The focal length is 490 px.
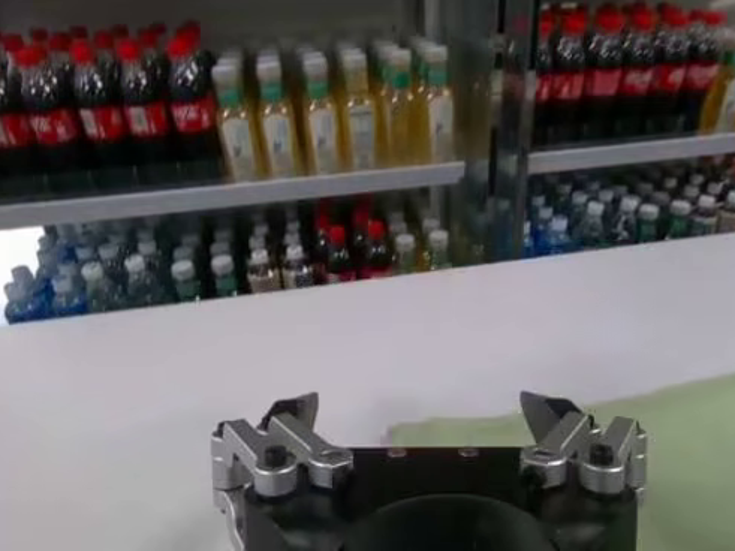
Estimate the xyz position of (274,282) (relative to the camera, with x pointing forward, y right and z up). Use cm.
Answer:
(98.2, -18.1, -1.4)

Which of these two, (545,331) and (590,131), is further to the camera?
(590,131)

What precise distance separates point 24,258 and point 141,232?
2.350 feet

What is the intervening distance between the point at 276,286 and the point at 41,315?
43.5 centimetres

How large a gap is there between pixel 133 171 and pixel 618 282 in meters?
0.799

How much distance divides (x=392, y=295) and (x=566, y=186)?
89.5cm

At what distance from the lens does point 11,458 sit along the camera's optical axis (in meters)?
0.276

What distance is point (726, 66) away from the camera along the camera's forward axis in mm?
940

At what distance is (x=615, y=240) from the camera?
106.3cm

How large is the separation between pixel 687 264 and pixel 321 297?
32.3cm

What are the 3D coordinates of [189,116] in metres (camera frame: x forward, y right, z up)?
(0.838, -0.296, 0.265)

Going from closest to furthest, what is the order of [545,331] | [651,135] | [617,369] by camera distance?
[617,369], [545,331], [651,135]

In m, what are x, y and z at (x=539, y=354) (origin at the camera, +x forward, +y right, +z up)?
(0.323, 0.116, -0.053)

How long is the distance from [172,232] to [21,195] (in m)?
0.282

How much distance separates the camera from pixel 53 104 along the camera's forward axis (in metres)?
0.801

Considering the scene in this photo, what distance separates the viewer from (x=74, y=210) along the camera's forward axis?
86.2 centimetres

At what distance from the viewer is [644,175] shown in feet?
4.024

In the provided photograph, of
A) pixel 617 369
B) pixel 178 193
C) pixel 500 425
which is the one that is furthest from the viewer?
pixel 178 193

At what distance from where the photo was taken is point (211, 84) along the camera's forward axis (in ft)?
2.780

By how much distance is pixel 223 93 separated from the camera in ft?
2.744

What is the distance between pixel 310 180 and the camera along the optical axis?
2.928 ft

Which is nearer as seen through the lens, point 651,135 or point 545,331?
point 545,331
